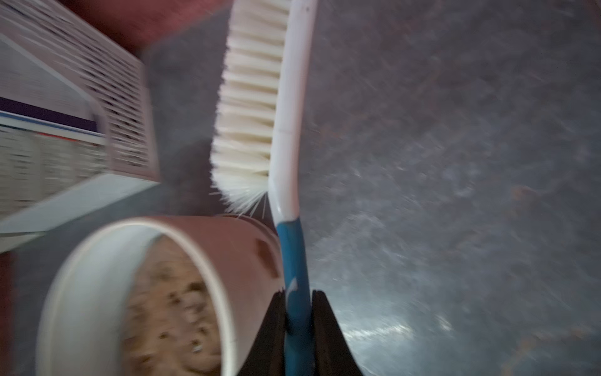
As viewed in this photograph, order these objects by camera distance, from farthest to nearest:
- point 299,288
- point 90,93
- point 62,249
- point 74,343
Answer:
1. point 62,249
2. point 90,93
3. point 74,343
4. point 299,288

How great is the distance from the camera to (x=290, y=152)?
0.082 metres

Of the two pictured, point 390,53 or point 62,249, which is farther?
point 62,249

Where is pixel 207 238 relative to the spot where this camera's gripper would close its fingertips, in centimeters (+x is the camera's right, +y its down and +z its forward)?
(-8.2, -0.6, 9.7)

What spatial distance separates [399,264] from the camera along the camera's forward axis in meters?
0.283

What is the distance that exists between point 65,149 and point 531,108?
30.28 inches

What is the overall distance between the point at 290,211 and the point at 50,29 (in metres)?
0.481

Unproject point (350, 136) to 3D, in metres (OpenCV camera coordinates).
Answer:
(0.081, -0.069, 0.321)

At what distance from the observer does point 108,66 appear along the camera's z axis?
1.250ft

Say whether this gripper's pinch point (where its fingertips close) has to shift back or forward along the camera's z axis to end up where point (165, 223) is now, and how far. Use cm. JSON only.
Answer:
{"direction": "forward", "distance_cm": 9.0}

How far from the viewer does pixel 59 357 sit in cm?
20.6

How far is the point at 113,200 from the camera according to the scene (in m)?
0.424

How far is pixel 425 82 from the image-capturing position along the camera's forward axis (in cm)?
30.3

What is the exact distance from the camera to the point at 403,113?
30.6cm

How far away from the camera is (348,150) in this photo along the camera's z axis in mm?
319

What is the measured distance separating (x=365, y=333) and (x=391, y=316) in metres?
0.041

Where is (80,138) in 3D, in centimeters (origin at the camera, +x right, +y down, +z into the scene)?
(-36.2, -7.3, 35.1)

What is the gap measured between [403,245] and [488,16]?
32.0cm

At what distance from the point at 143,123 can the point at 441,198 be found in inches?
20.79

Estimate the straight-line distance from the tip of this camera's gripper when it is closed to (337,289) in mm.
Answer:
228

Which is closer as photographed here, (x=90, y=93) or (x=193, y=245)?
(x=193, y=245)

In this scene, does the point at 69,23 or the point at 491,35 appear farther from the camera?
the point at 69,23

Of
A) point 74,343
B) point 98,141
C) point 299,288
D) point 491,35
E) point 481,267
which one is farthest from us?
point 98,141

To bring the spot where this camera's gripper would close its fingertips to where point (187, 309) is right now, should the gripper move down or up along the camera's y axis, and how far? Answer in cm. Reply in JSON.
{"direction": "down", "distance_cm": 7.3}

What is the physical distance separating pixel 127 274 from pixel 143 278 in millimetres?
23

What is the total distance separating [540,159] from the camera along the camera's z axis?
10.19 inches

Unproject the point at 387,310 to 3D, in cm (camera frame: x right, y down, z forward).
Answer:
(12.1, 15.6, 28.0)
